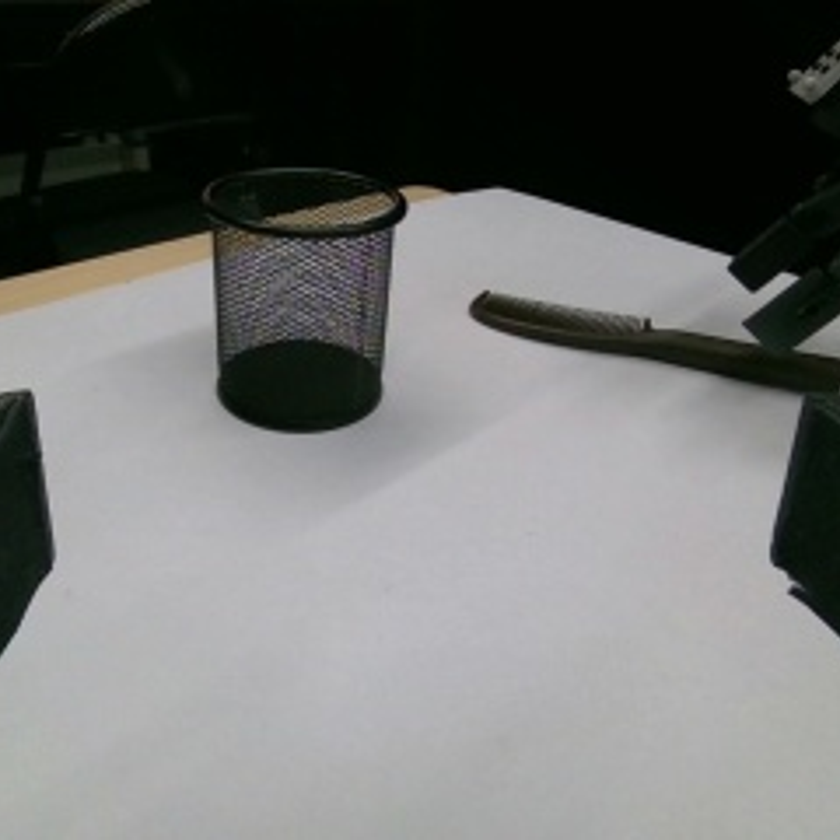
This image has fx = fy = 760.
Scanning the photo from left to right, which object comes up first: the thin dark comb seen at (579,327) or the cup seen at (299,344)?
[A] the thin dark comb
[B] the cup

[B]

To crop this photo so the thin dark comb seen at (579,327) stays in but the cup seen at (299,344) is cut off, which side should I trim from, left or right?
[A] right
[B] left

[B]

